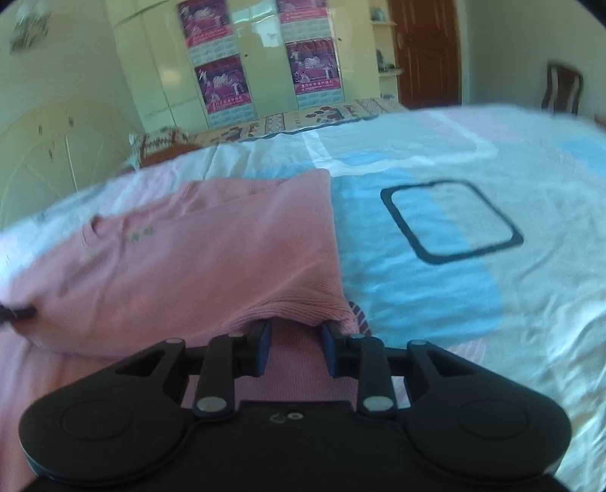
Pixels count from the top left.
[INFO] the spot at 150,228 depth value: 30.2 centimetres
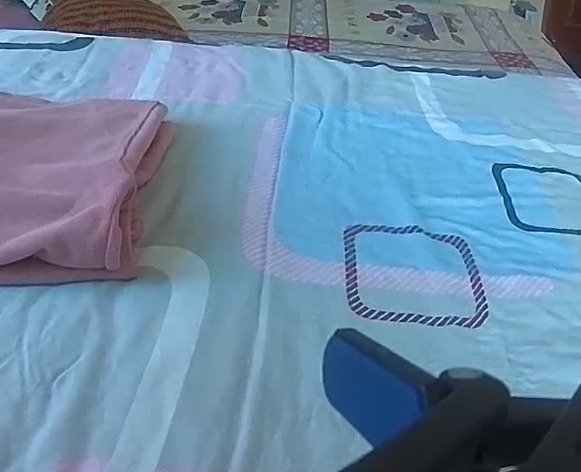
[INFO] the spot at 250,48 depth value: 82.2 centimetres
